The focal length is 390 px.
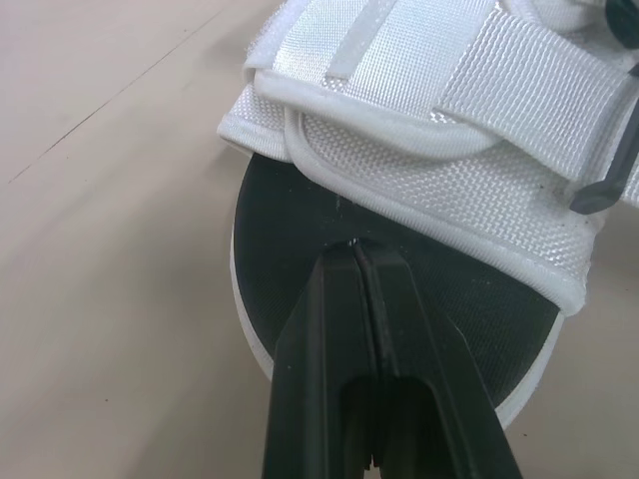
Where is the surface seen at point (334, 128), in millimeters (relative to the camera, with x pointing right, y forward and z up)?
(3, 99, 27)

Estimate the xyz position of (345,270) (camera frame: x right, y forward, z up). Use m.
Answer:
(0.004, 0.071, -0.006)

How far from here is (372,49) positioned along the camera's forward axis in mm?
97

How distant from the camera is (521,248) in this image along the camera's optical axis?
0.298 feet

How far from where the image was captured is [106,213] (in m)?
0.168

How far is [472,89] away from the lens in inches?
3.58

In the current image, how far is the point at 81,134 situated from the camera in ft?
0.698

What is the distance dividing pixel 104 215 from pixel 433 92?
0.143 m

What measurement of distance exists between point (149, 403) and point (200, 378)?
16 millimetres

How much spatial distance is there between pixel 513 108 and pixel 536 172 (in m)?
0.016

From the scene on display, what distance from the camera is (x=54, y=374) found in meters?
0.123

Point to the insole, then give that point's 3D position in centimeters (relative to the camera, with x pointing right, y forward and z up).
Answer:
(299,248), at (-0.6, 10.2, -0.3)

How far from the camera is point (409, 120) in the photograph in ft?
0.300

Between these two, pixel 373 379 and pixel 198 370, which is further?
pixel 198 370

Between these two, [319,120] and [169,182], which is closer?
[319,120]

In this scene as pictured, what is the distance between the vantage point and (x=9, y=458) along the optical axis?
0.109 m

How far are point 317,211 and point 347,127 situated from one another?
2.3 centimetres
